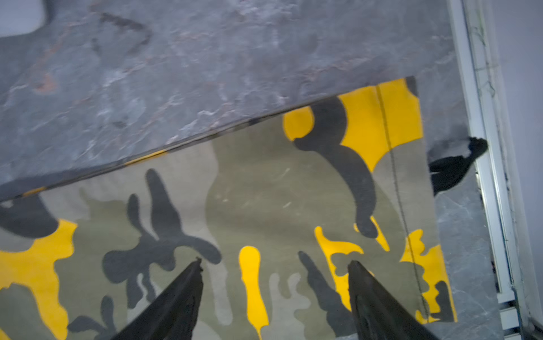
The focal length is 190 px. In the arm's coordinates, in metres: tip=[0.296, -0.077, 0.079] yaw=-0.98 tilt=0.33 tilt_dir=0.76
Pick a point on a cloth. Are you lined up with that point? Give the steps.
Cloth: pixel (300, 193)
Where the gripper would land: (276, 215)
Offset right in the image: about 0.020 m
Offset up in the image: about 0.019 m
Image right, in the arm's axes = (cos(yaw), sin(yaw)) = (cos(-0.98), sin(-0.98)) = (0.557, -0.830)
Image up, in the arm's axes = (-sin(yaw), cos(yaw)) = (0.830, 0.557)
Move = offset right * image right + offset up * image up = 0.020 * (0.557, -0.830) + 0.019 * (0.830, 0.557) = (0.027, -0.006) m
Goal = tip + move = (0.296, -0.077) + (0.027, -0.006) = (0.323, -0.083) m
Length of the move = sqrt(0.027^2 + (-0.006)^2) = 0.028 m
Lined up (within 0.02 m)? 0.028 >= 0.02, so no
